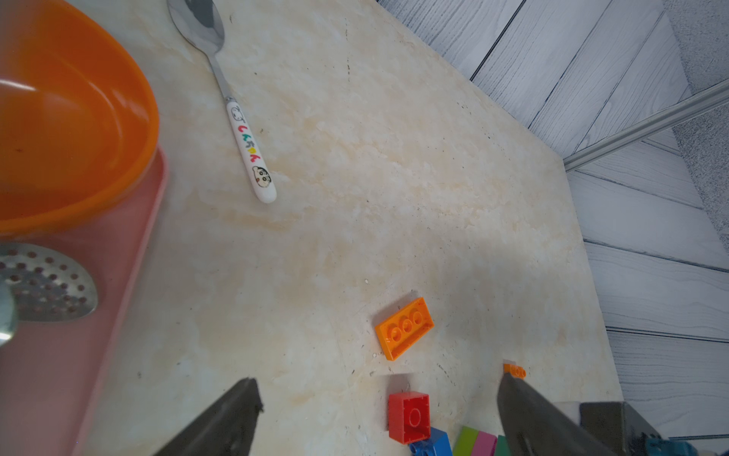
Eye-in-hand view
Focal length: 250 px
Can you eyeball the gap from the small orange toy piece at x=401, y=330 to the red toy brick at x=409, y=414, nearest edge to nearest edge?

2.6 cm.

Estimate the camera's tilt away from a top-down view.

38 degrees.

